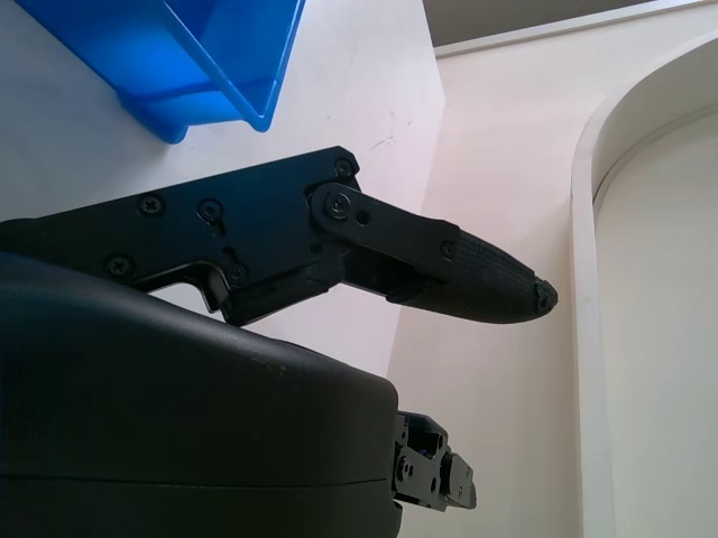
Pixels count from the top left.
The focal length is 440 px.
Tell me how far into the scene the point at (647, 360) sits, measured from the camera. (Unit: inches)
20 in from the camera.
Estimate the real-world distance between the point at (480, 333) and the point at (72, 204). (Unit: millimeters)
It comes to 489 mm.
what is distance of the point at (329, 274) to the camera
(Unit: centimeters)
About 9 cm.
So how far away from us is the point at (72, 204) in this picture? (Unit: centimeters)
Its depth is about 22 cm.
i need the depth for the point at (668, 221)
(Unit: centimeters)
58 cm.
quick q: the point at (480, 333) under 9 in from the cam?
Nope
